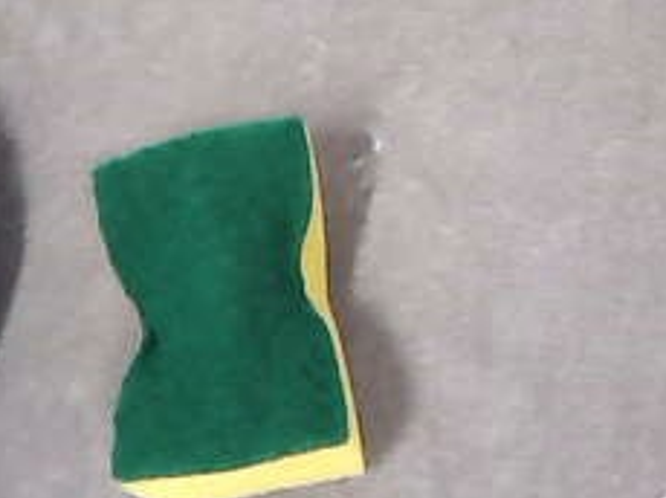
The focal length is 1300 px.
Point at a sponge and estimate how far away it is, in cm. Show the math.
Location: (238, 406)
Edges: (184, 136), (244, 496)
Size in pixels = sqrt((244 - 184)^2 + (496 - 136)^2) = 365 px
Real size: about 10.3 cm
Distance from the camera = focal length * real size / size in pixels = 1300 * 10.3 / 365 = 36.7 cm
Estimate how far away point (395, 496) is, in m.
0.35
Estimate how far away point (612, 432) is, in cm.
34.3
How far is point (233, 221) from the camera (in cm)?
36.1
